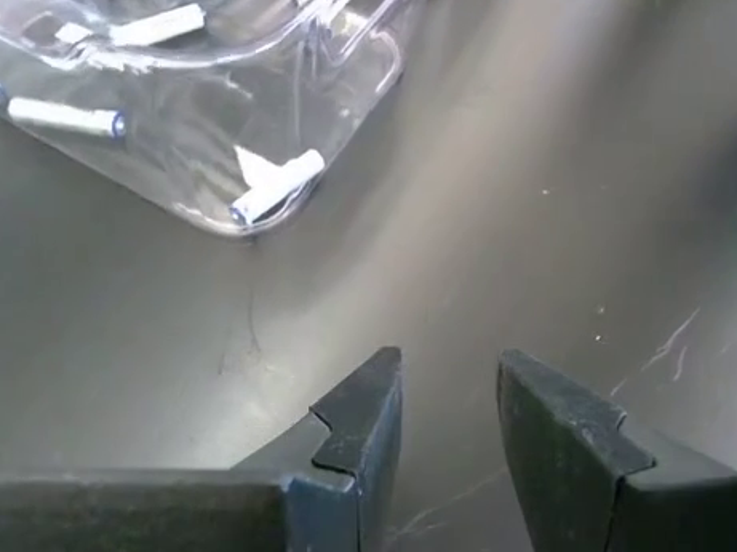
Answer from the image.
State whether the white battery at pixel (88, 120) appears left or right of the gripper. It's left for the white battery at pixel (88, 120).
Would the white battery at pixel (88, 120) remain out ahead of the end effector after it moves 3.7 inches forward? yep
